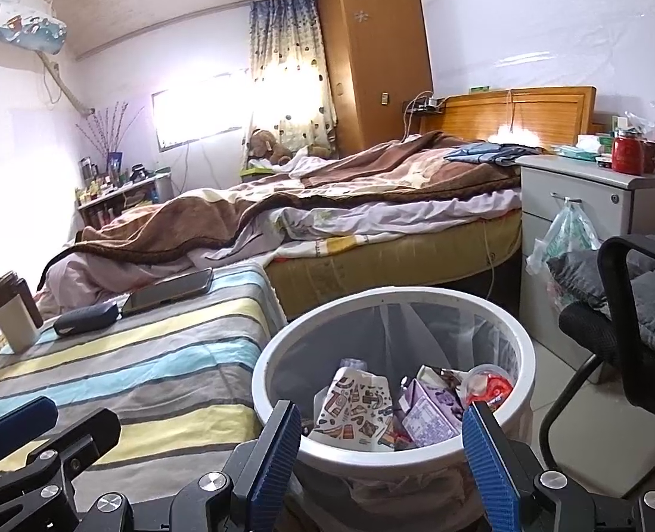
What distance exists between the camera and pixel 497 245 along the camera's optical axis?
1008mm

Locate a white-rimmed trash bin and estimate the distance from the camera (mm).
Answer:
(392, 296), 400 mm

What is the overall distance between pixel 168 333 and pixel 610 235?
0.88 meters

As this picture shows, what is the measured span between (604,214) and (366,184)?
1.03m

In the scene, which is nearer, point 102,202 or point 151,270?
point 151,270

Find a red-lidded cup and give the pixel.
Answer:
[489, 386]

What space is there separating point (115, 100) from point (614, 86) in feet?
10.92

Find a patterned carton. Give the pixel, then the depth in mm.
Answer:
[354, 406], 287 mm

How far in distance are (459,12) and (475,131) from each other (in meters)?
0.81

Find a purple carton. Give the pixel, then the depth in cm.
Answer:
[428,410], 25.6 cm

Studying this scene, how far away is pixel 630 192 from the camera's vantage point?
0.58 m

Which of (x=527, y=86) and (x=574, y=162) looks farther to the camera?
(x=527, y=86)

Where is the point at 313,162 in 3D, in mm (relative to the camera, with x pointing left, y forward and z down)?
(86, 2010, -578)

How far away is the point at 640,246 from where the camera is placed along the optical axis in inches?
11.32

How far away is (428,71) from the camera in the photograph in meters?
2.21

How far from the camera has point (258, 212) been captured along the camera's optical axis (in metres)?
1.03

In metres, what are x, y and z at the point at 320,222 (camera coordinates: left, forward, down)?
(0.022, 1.060, -0.126)

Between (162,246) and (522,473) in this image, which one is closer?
(522,473)

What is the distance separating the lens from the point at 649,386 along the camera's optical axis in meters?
0.31

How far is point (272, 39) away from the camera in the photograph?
8.489ft

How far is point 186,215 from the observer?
3.624 feet
